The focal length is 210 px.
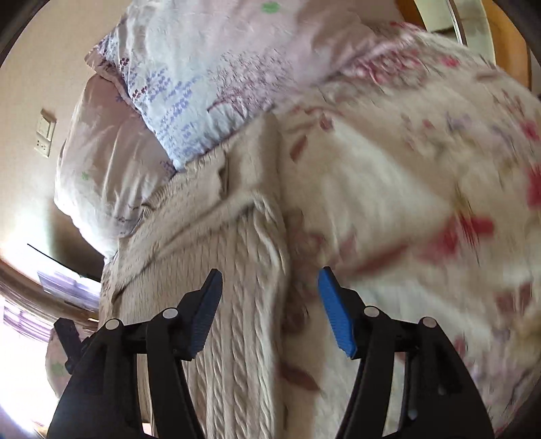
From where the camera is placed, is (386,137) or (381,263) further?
(386,137)

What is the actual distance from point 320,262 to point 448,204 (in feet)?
0.31

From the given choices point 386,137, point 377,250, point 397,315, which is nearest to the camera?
point 397,315

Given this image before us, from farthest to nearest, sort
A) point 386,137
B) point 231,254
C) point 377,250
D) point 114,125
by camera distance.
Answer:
1. point 114,125
2. point 231,254
3. point 386,137
4. point 377,250

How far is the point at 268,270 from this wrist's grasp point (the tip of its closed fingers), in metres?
0.02

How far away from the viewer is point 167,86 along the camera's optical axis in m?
0.25

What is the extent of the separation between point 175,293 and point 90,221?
17.04 inches

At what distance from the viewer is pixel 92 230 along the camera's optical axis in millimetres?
444

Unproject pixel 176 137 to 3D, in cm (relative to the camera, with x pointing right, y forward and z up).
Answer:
(-15.8, 31.0, 13.9)

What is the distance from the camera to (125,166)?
35.9cm

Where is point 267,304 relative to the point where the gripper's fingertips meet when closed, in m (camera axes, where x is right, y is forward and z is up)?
(-0.003, 0.004, -0.021)

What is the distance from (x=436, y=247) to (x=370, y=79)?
0.678 ft

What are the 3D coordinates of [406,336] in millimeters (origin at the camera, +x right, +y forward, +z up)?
(54, 60, -47)

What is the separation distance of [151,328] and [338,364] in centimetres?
10.1

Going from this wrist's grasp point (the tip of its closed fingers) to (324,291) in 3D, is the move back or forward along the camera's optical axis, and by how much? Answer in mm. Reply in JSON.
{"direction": "back", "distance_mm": 29}

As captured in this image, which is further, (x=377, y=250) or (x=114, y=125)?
(x=114, y=125)

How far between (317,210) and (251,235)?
0.06m

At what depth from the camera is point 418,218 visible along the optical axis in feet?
0.34

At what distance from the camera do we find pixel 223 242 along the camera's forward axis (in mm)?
203

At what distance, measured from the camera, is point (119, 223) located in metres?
0.45

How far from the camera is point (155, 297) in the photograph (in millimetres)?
252

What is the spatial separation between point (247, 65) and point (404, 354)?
32.0cm

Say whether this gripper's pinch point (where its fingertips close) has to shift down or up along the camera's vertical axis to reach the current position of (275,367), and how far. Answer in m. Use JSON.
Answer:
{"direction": "down", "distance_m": 0.061}

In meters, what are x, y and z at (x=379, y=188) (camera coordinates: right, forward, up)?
(0.075, 0.129, 0.021)

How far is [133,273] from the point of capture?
352mm

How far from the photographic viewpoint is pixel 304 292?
132mm

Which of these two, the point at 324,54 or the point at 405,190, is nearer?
the point at 405,190
